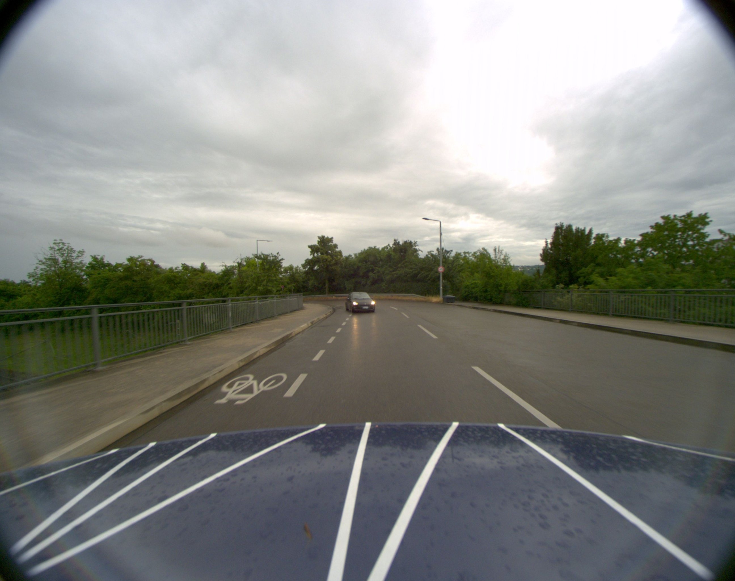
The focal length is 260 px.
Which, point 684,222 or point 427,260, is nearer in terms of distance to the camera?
point 684,222

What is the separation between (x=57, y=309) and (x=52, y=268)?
697 centimetres

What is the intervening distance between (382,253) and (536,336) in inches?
1437

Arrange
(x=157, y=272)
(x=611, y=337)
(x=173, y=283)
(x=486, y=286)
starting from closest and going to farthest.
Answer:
1. (x=611, y=337)
2. (x=486, y=286)
3. (x=157, y=272)
4. (x=173, y=283)

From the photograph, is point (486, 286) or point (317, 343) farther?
point (486, 286)

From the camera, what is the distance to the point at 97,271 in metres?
38.4

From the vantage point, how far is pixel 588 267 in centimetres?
1895

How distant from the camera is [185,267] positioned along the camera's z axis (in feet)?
112

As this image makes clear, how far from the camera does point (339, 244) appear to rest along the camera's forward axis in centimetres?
4395

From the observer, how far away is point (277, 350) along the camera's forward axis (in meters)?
7.47

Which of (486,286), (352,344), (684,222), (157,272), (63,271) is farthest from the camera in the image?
(63,271)

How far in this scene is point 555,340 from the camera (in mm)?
8203

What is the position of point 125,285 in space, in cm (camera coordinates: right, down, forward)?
(-3110, -99, 3292)

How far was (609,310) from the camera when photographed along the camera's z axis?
466 inches

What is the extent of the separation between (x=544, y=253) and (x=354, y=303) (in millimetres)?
18264

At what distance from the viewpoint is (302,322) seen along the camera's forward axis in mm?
12756

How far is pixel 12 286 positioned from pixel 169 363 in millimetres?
74538

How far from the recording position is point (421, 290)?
32.8 m

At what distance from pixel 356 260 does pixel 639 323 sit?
113 ft

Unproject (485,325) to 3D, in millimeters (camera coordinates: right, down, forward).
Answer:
(5127, 1432, 11403)

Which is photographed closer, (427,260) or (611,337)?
(611,337)

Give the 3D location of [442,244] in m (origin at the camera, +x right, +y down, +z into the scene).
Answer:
(7.47, -4.97, 26.19)

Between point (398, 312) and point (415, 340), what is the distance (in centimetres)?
951
